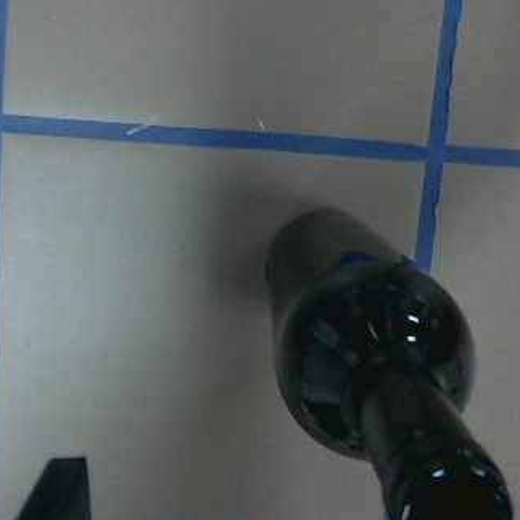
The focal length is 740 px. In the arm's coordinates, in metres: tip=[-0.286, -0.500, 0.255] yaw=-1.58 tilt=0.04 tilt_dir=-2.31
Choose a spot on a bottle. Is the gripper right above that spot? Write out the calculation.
Bottle: at (372, 348)
Going straight down, the gripper lands at: (277, 318)
Gap right in the picture ≈ 0.029 m
Gap up in the picture ≈ -0.002 m
Picture right, in the arm's axes = (cos(yaw), sin(yaw)) = (cos(-1.58), sin(-1.58)) = (-0.009, -1.000)
Picture up, in the arm's axes = (-sin(yaw), cos(yaw)) = (1.000, -0.009)
Move = gap right × picture right + gap up × picture up = 0.029 × (-0.009, -1.000) + (-0.002) × (1.000, -0.009) = (-0.002, -0.029) m
Target = tip + move = (-0.286, -0.500) + (-0.002, -0.029) = (-0.288, -0.529) m
Length of the move = √((-0.002)² + (-0.029)²) = 0.029 m
Lined up (within 0.02 m)? 0.029 ≥ 0.02, so no
